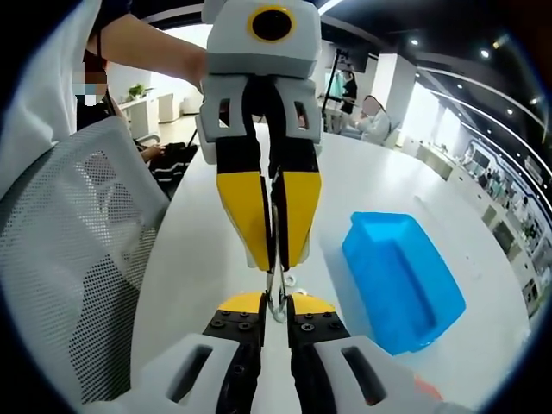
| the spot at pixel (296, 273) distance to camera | 18.7 centimetres |
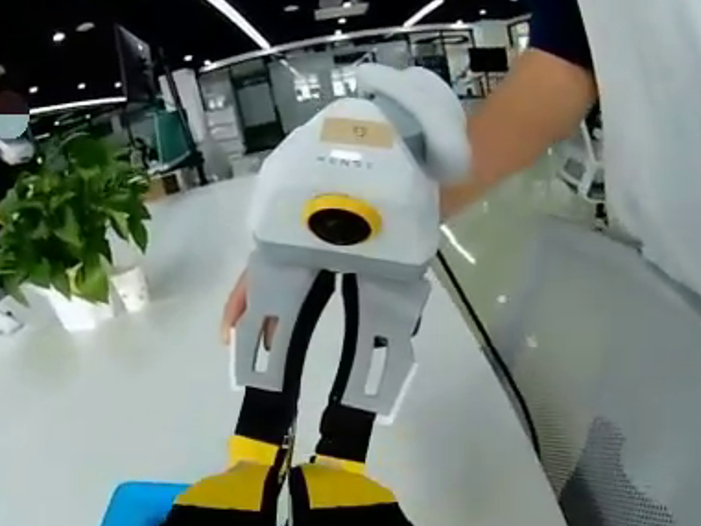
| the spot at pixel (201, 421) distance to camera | 36.6 centimetres |
